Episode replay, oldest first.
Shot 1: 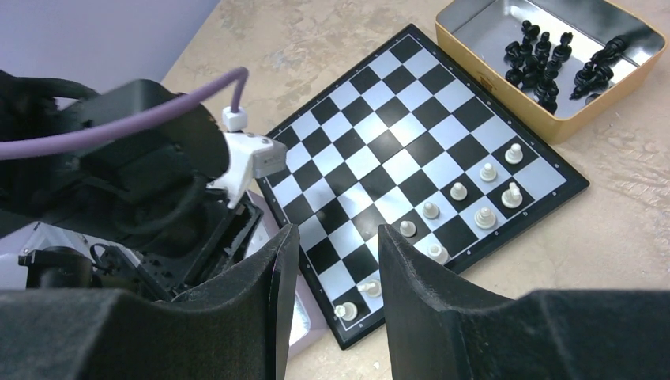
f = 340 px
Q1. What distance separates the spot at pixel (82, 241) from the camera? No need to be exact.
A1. It's 531 millimetres away.

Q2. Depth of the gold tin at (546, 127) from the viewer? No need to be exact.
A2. Roughly 323 millimetres from the viewpoint.

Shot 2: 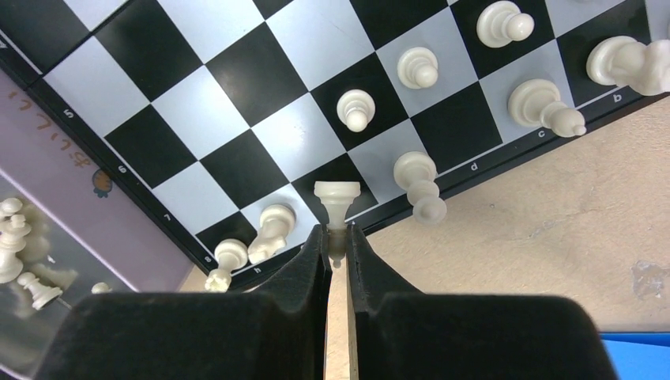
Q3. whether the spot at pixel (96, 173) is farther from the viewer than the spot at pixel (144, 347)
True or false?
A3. True

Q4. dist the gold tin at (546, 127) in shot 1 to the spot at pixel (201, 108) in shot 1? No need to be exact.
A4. Looks like 302 millimetres.

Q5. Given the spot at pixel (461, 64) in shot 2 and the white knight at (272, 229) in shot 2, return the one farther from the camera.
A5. It would be the white knight at (272, 229) in shot 2.

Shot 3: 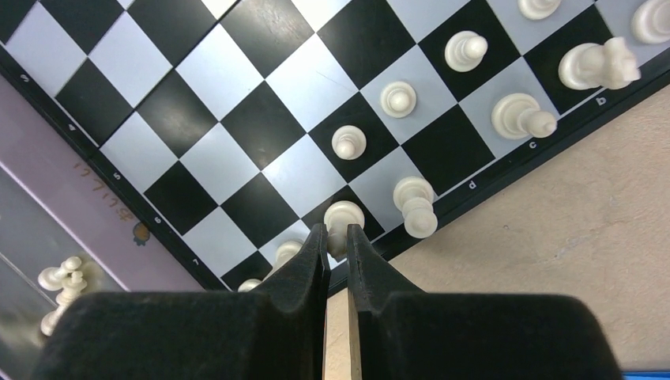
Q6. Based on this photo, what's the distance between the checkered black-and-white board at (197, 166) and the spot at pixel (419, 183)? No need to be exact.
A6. Estimated: 113 millimetres.

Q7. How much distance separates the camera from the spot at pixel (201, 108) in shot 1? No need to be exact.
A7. Around 206 millimetres.

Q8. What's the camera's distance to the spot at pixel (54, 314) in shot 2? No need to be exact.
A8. That's 222 millimetres.

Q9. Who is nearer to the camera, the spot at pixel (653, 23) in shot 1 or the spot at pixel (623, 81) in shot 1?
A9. The spot at pixel (623, 81) in shot 1 is in front.

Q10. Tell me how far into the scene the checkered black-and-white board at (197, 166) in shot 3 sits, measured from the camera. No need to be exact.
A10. Approximately 178 millimetres.

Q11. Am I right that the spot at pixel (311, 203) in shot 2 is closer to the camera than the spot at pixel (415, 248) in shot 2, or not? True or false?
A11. True

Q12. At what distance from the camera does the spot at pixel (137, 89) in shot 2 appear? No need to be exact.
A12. 146 millimetres.

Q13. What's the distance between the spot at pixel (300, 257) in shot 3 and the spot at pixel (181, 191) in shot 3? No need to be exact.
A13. Roughly 112 millimetres in a straight line.

